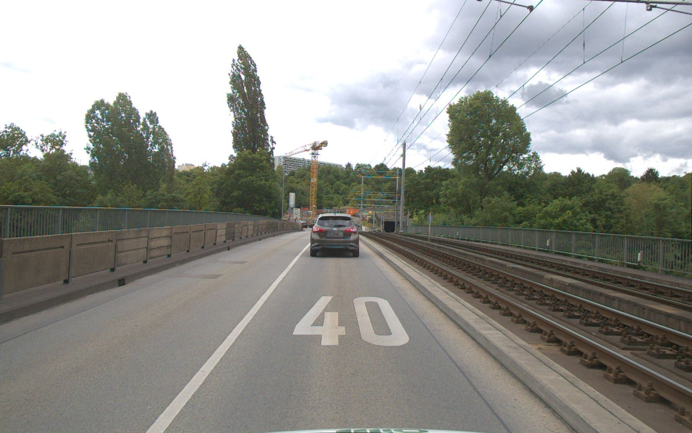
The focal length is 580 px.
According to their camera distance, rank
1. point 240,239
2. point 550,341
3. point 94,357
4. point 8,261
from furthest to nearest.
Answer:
point 240,239 → point 8,261 → point 550,341 → point 94,357

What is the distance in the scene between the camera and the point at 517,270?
643 inches

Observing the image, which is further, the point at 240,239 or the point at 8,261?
the point at 240,239

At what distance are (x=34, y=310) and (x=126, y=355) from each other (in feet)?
9.69

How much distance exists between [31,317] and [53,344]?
175 centimetres

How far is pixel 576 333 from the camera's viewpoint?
714 cm

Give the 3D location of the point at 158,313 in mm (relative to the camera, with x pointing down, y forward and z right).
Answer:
(1397, 8540, -2835)

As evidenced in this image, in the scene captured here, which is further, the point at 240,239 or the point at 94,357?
the point at 240,239

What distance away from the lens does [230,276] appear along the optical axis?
1366 cm

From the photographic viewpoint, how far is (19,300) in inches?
326

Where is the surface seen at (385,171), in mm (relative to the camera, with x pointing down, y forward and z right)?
(-5405, 79470, 4670)

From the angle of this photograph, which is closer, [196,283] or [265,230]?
[196,283]

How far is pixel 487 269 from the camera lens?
16.7 m

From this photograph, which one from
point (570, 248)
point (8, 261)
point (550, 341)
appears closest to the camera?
point (550, 341)

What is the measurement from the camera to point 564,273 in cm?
1554

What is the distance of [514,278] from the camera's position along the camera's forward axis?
46.3 feet

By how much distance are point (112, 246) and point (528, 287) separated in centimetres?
892

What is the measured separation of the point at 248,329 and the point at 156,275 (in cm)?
655

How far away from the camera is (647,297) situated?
1147 centimetres

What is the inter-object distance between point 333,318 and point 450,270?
9.47 m

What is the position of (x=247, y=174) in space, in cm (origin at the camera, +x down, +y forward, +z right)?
(-494, 7833, -1409)

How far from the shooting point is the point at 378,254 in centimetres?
2238

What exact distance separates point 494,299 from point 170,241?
31.5ft
